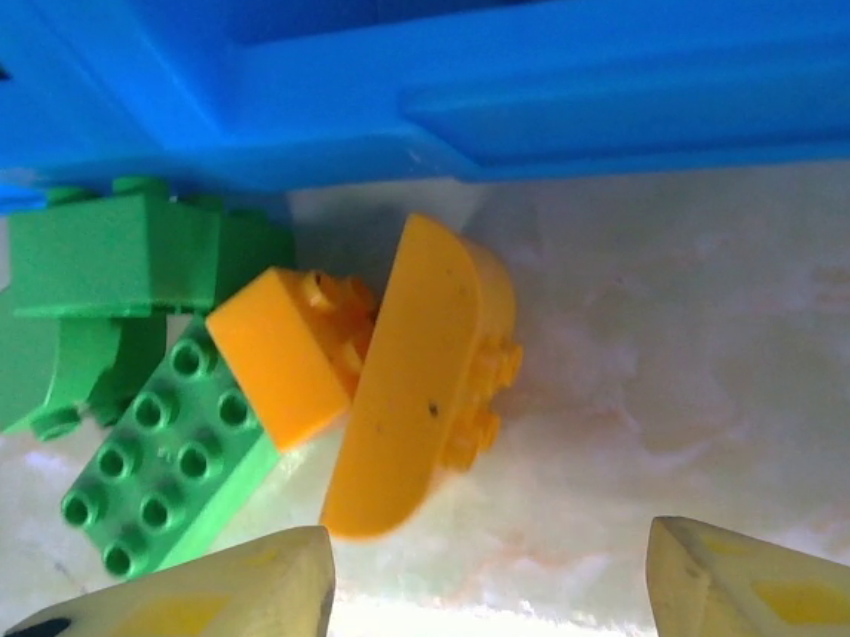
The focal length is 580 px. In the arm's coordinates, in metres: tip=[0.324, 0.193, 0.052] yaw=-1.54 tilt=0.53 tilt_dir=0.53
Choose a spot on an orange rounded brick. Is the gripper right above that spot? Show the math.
Orange rounded brick: pixel (422, 395)
Going straight down, the gripper lands at: (536, 487)
Offset right in the picture ≈ -0.013 m
Offset up in the picture ≈ 0.024 m
Picture right, in the arm's axes = (cos(yaw), sin(yaw)) = (cos(-1.54), sin(-1.54)) = (0.031, -1.000)
Picture up, in the arm's axes = (-sin(yaw), cos(yaw)) = (1.000, 0.031)
Move = offset right × picture right + offset up × picture up = -0.013 × (0.031, -1.000) + 0.024 × (1.000, 0.031) = (0.024, 0.014) m
Target = tip + move = (0.324, 0.193) + (0.024, 0.014) = (0.348, 0.207) m
Distance to move = √(0.024² + 0.014²) = 0.028 m
Lined up (within 0.02 m)? 0.028 ≥ 0.02, so no
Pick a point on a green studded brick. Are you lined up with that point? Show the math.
Green studded brick: pixel (157, 471)
Going straight down, the gripper lands at: (536, 487)
Offset right in the picture ≈ -0.084 m
Offset up in the picture ≈ 0.006 m
Picture right, in the arm's axes = (cos(yaw), sin(yaw)) = (cos(-1.54), sin(-1.54)) = (0.031, -1.000)
Picture up, in the arm's axes = (-sin(yaw), cos(yaw)) = (1.000, 0.031)
Move = offset right × picture right + offset up × picture up = -0.084 × (0.031, -1.000) + 0.006 × (1.000, 0.031) = (0.003, 0.084) m
Target = tip + move = (0.324, 0.193) + (0.003, 0.084) = (0.327, 0.277) m
Distance to move = √(0.003² + 0.084²) = 0.084 m
Lined up (within 0.02 m)? 0.084 ≥ 0.02, so no
